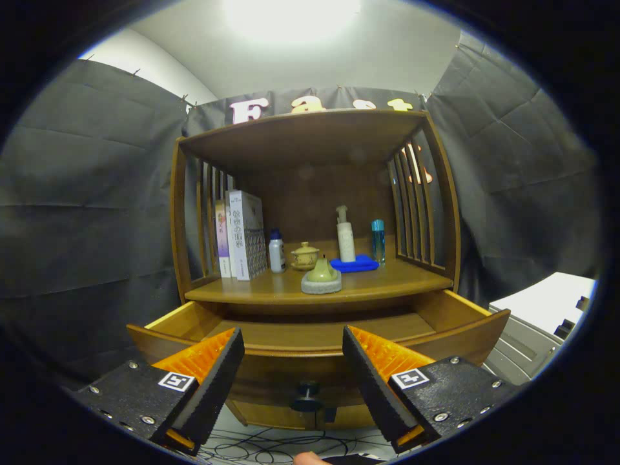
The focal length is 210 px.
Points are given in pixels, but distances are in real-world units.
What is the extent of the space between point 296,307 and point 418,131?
553mm

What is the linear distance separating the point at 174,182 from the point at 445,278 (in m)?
0.580

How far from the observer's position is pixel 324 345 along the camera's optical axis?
331mm

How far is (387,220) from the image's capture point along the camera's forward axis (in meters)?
0.674

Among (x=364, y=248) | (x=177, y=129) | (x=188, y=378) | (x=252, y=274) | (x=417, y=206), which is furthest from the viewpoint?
(x=177, y=129)

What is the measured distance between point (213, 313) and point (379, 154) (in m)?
0.668

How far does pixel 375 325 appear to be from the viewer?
1.288 ft

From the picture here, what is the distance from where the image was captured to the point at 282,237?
2.296ft

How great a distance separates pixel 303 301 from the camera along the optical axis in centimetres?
33.9

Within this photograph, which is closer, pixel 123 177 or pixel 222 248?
pixel 222 248

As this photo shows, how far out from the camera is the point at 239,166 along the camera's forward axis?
1.994 ft

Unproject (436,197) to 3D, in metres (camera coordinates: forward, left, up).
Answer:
(1.055, -0.738, 0.234)

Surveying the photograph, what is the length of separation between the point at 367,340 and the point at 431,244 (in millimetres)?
378

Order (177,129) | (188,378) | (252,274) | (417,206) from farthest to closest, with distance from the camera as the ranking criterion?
(177,129) > (252,274) > (417,206) > (188,378)

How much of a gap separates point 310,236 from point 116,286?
87.6 cm

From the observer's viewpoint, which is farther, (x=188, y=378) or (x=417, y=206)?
(x=417, y=206)

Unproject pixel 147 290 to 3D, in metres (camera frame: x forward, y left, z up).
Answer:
(0.745, 0.759, -0.308)

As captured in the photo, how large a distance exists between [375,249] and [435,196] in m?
0.775

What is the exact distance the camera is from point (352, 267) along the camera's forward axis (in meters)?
0.517

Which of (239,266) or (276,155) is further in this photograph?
(276,155)

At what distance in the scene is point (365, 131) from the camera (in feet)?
1.380

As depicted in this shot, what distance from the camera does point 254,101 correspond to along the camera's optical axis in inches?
45.82

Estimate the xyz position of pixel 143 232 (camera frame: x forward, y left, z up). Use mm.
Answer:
(785, 794, 12)
